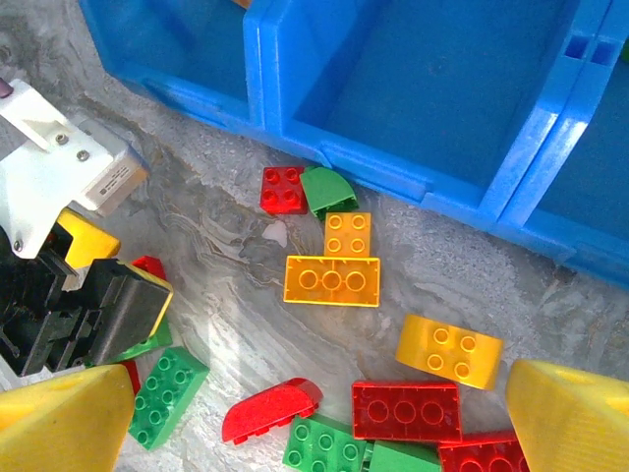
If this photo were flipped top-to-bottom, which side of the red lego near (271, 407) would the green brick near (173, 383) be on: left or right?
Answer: Left
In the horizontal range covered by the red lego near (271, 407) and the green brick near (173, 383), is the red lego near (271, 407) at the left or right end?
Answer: Right
